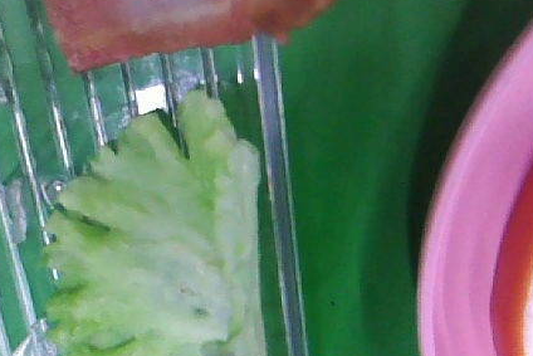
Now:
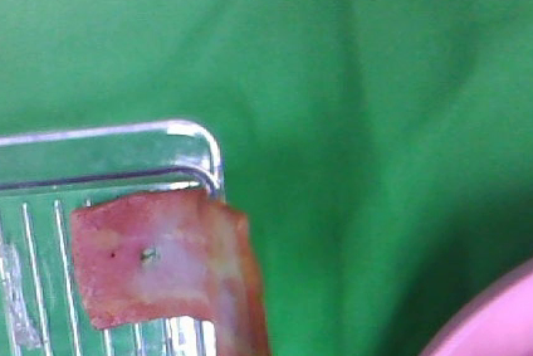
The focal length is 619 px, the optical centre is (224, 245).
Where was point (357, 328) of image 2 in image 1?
[408, 47]
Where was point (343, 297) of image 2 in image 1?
[391, 4]
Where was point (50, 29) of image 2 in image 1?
out of view
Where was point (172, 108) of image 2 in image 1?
out of view
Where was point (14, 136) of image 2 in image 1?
out of view
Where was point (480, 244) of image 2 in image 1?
out of view
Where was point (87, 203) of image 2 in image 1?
out of view
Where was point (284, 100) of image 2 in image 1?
out of view
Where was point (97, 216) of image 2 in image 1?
out of view
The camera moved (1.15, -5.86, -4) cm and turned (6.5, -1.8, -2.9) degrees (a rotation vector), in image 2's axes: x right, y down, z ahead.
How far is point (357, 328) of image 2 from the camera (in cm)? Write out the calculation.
Match in image 1: (408, 47)
Lens distortion: small
Without the rotation = (408, 47) rotated by (-6.5, 1.8, 2.9) degrees = (432, 130)
Disparity in y = 130 - 328 = -198 px
Pixels from centre = 130 - 245 = -115 px
Depth = (focal length * move down - pixels from centre * move ahead) / disparity = (619 * (-5.86) - (-115) * (-4)) / (-198) = (-3627.34 - 460) / (-198) = -4087.34 / (-198) = 20.6 cm
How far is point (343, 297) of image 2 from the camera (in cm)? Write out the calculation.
Match in image 1: (391, 4)
Lens distortion: small
Without the rotation = (391, 4) rotated by (-6.5, 1.8, 2.9) degrees = (416, 89)
Disparity in y = 89 - 297 = -208 px
Pixels from centre = 89 - 245 = -156 px
Depth = (focal length * move down - pixels from centre * move ahead) / disparity = (619 * (-5.86) - (-156) * (-4)) / (-208) = (-3627.34 - 624) / (-208) = -4251.34 / (-208) = 20.4 cm
